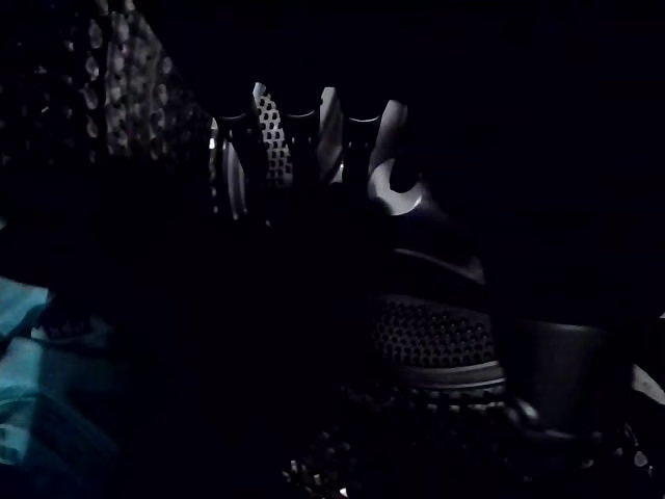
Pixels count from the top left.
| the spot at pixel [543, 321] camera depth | 8.6 cm |
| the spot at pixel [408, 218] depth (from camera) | 12.6 cm |
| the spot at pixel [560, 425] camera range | 9.7 cm |
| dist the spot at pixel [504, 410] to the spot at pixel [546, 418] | 1.3 cm |
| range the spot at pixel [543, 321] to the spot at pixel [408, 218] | 5.9 cm |
